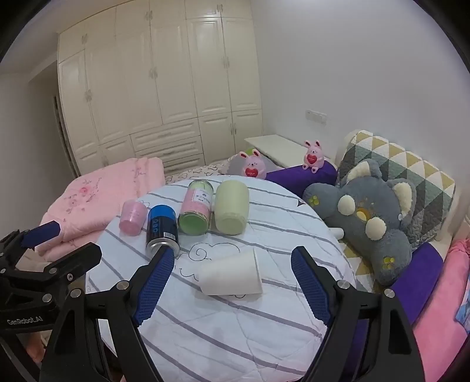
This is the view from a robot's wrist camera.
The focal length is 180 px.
- What's the depth to the white paper cup near (x=235, y=274)?
- About 22.7 centimeters from the camera.
- I need the width of the pale green cylinder near (x=232, y=197).
- Something like 7.0 centimeters.
- How much does the pale green cylinder near (x=232, y=197) measure along its longest side?
- About 12.0 centimeters.
- Could you estimate how far the pale green cylinder near (x=232, y=197) is from the camera?
- About 37.2 centimeters from the camera.
- Q: distance between the white paper cup near (x=235, y=274) and the pale green cylinder near (x=232, y=197)?
- Looks like 17.9 centimeters.
- What's the camera depth reading for the small pink cup near (x=132, y=217)?
- 37.2 centimeters or so.
